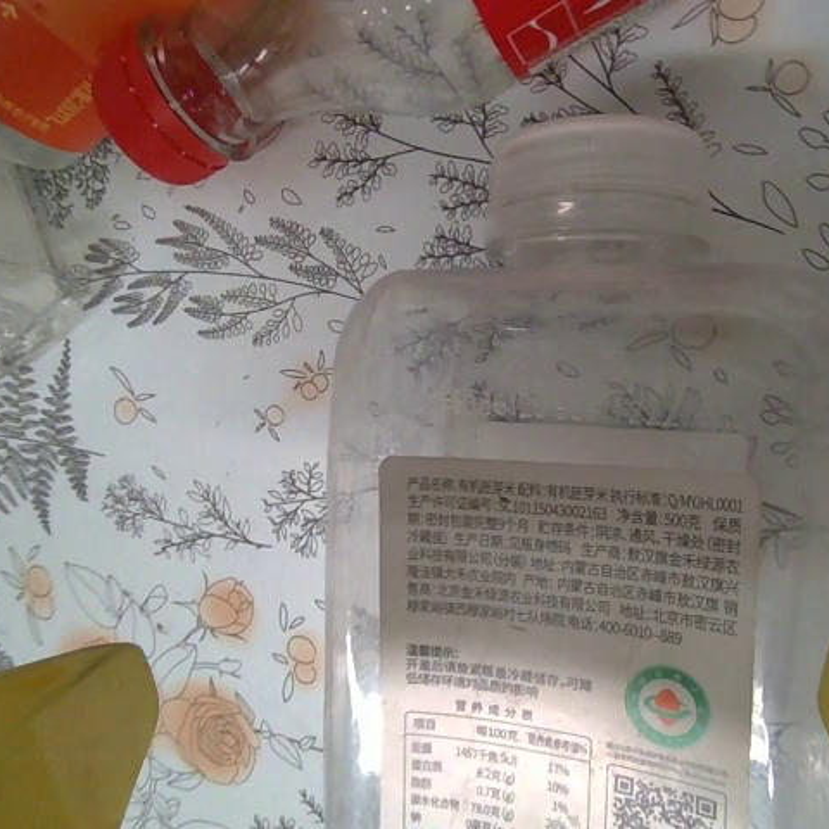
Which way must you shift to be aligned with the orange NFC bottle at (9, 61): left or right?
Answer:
left
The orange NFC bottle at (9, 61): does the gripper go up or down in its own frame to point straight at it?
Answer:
up
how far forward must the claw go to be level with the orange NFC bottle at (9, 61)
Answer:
about 0.090 m
